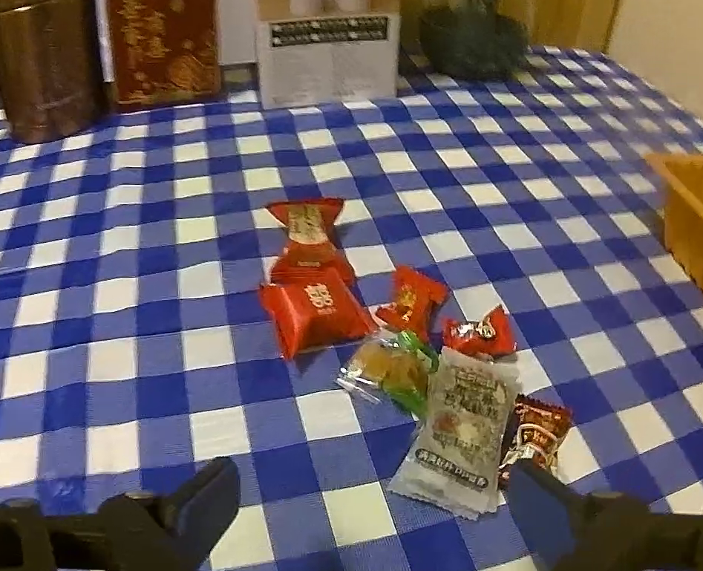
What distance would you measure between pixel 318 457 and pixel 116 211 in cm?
24.9

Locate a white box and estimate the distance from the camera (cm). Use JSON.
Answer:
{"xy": [327, 7], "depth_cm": 45.8}

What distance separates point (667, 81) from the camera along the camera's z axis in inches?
25.13

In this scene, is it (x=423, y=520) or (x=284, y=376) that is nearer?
(x=423, y=520)

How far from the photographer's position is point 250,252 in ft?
1.174

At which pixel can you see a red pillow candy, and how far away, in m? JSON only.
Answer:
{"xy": [312, 315], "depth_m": 0.285}

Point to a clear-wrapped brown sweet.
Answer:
(387, 371)

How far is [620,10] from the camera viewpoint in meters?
0.683

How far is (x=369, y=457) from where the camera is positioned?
0.254 meters

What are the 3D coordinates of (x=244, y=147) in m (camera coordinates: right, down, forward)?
(-0.091, -0.119, 0.459)

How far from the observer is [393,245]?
371mm

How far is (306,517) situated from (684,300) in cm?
29.6

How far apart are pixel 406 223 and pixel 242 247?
0.116m

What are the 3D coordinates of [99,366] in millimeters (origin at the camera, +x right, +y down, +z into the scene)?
(-139, 42, 281)

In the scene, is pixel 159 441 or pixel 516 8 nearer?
pixel 159 441

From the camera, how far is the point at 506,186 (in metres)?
0.432

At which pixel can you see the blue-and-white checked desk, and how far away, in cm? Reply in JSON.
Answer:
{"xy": [108, 249], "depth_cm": 35.4}

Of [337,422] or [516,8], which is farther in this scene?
[516,8]

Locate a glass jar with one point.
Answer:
[476,7]

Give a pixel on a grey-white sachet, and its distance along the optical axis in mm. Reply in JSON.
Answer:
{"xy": [461, 431], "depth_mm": 244}

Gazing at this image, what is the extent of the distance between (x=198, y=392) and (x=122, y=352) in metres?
0.054

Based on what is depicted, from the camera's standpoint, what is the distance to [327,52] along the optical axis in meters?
0.488

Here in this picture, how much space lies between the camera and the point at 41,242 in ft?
1.169
